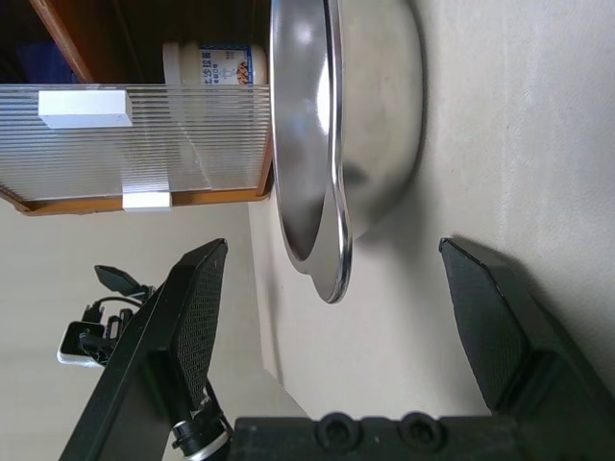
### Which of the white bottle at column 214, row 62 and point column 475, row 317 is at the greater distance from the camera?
The white bottle at column 214, row 62

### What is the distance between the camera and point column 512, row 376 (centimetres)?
About 7.1 cm

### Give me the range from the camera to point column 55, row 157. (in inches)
About 14.4 in

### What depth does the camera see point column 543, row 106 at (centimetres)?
About 9.3 cm

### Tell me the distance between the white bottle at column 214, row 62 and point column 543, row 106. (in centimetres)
About 37.3 cm

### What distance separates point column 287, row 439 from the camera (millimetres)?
About 62 mm

